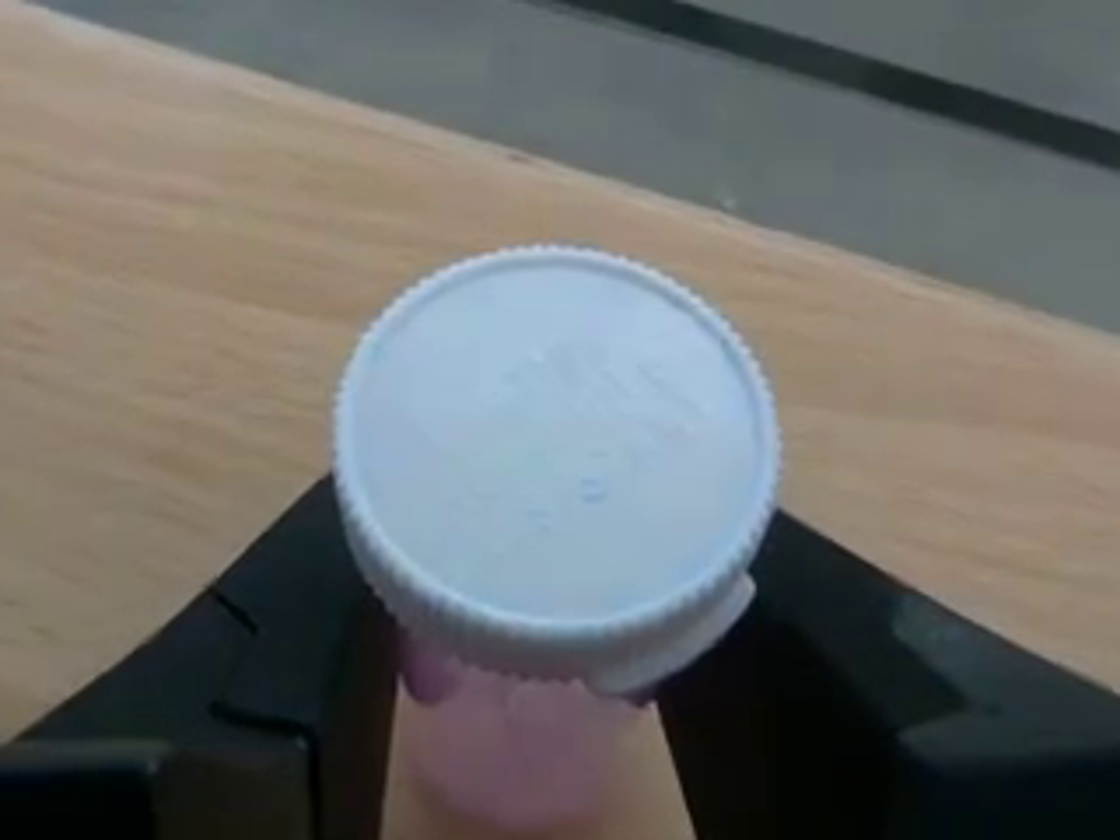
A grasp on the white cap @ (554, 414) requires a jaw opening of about 2.6cm.
